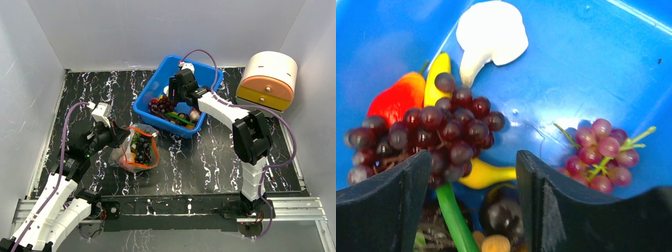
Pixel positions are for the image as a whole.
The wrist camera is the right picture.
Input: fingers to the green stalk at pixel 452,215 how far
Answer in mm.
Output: 80 mm.
